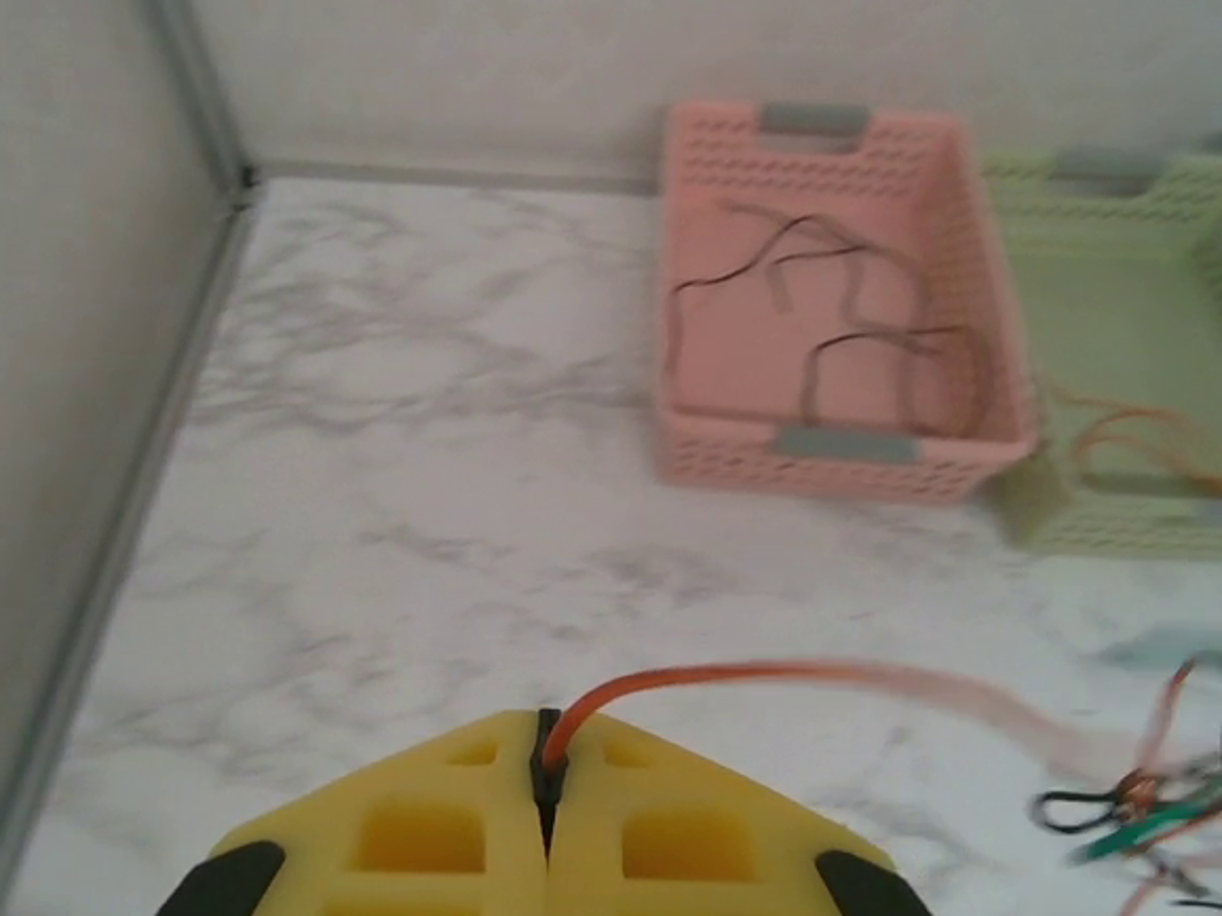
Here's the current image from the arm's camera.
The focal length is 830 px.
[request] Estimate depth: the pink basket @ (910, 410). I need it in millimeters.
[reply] Depth: 553 millimeters.
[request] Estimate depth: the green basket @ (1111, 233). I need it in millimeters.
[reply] Depth: 615 millimeters.
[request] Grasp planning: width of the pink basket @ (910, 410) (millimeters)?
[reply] Roughly 231 millimeters.
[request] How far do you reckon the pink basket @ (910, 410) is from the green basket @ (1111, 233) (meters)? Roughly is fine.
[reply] It comes to 0.24 meters.
